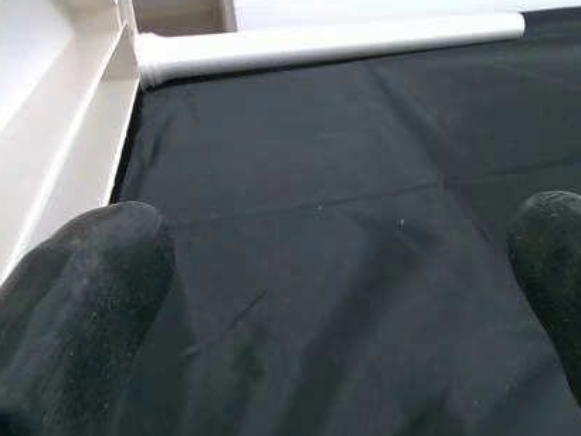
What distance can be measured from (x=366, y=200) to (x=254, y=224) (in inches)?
2.68

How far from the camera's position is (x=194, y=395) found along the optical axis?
226 mm

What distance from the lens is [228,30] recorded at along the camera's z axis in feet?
2.158

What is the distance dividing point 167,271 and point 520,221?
6.0cm

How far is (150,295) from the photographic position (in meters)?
0.089

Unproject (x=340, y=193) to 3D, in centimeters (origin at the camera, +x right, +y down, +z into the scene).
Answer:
(3.1, -1.5, 35.4)

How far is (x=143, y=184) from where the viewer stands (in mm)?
387

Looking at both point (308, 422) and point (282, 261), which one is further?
point (282, 261)

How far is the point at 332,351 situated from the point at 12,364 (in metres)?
0.189

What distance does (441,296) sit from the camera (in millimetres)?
260

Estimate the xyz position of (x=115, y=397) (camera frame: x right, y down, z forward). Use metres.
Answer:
(-0.023, 0.024, 0.078)

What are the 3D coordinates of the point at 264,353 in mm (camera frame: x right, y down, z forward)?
(-11, 56, 242)

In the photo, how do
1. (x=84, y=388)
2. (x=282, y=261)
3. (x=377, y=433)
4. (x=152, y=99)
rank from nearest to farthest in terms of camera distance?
(x=84, y=388), (x=377, y=433), (x=282, y=261), (x=152, y=99)

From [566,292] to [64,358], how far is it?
0.222 ft

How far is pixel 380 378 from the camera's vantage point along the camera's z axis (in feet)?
0.730

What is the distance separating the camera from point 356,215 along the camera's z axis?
0.329 meters

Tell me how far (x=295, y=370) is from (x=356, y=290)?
0.054m

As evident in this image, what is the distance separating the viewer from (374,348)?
0.777ft

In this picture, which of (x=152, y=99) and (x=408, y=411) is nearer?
(x=408, y=411)

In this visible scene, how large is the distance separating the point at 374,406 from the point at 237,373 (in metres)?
0.057

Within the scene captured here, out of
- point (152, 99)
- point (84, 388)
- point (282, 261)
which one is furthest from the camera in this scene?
point (152, 99)

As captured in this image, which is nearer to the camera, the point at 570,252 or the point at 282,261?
the point at 570,252

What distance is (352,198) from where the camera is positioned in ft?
1.135
